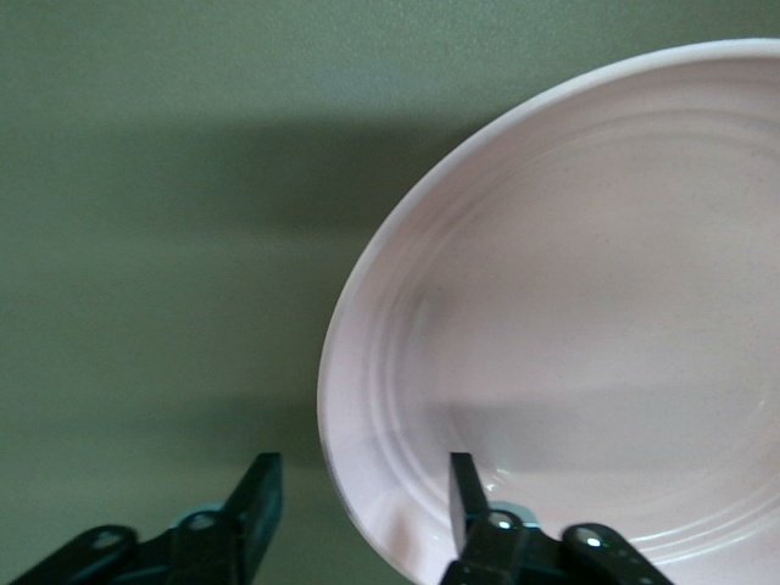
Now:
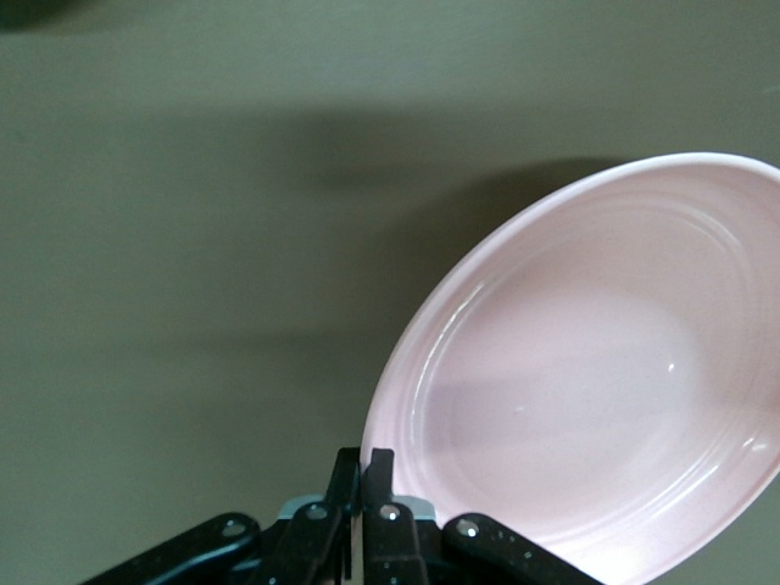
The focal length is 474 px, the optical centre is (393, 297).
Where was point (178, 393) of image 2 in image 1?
[194, 432]
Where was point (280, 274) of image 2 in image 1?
[344, 269]
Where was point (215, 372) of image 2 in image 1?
[244, 405]
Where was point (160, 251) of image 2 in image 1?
[174, 233]
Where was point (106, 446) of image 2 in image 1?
[97, 500]
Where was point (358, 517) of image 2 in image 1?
on the gripper
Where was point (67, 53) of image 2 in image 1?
out of view
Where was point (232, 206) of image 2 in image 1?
[279, 166]
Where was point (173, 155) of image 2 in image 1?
[197, 88]
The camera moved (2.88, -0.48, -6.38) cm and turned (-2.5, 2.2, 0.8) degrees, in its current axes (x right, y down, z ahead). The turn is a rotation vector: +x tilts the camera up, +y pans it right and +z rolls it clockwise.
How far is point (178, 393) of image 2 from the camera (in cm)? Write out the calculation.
Match in image 1: (194, 432)
Lens distortion: small
Without the rotation = (194, 432) rotated by (2.5, -2.2, -0.8) degrees = (176, 415)
Disparity in y = 415 − 393 = 22 px
Pixels from centre = 415 − 297 = 118 px
Depth = (focal length × move down − pixels from centre × move ahead) ÷ disparity = (474 × (-0.48) − 118 × (-6.38)) ÷ 22 = (-227.52 − (-752.84)) ÷ 22 = 525.32 ÷ 22 = 23.9 cm
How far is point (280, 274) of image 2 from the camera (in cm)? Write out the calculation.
Match in image 1: (344, 269)
Lens distortion: small
Without the rotation = (344, 269) rotated by (2.5, -2.2, -0.8) degrees = (325, 249)
Disparity in x = 325 − 280 = 45 px
Pixels from centre = 325 − 393 = -68 px
Depth = (focal length × move right − pixels from centre × move ahead) ÷ disparity = (474 × 2.88 − (-68) × (-6.38)) ÷ 45 = (1365.12 − 433.84) ÷ 45 = 931.28 ÷ 45 = 20.7 cm
